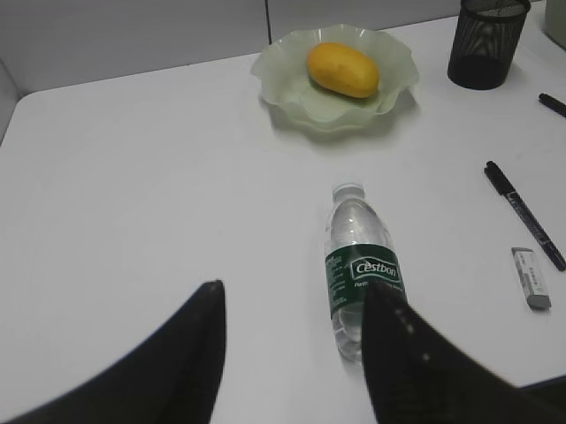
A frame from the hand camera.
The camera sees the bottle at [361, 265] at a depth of 14 inches.
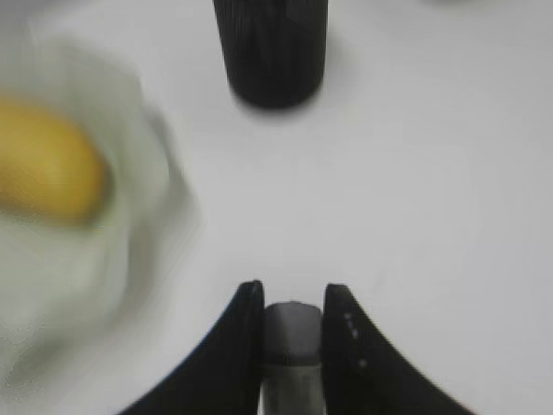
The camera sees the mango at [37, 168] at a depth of 13 inches.
